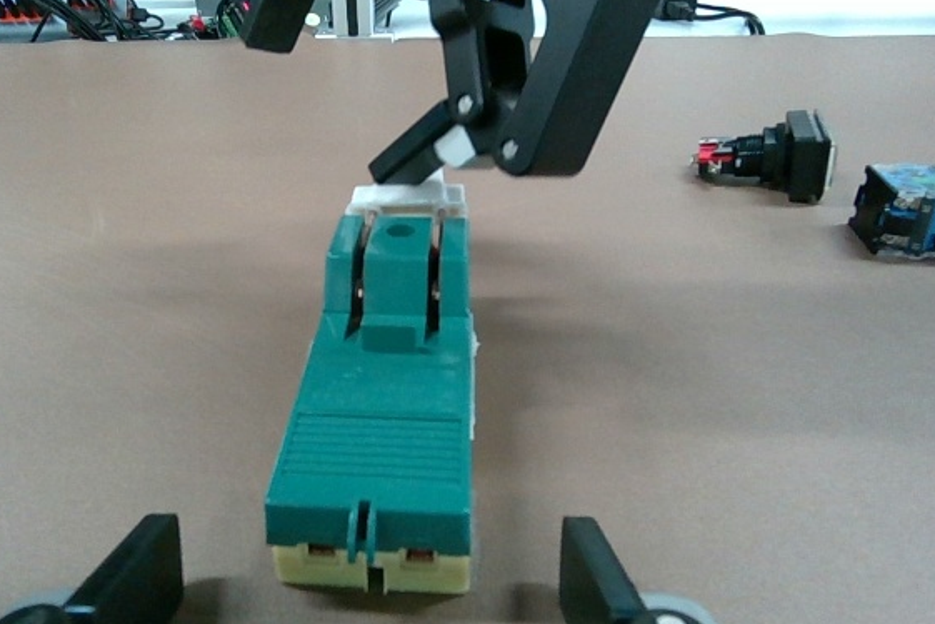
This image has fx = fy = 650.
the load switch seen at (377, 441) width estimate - 1.7 inches
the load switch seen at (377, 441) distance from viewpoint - 5.6 inches
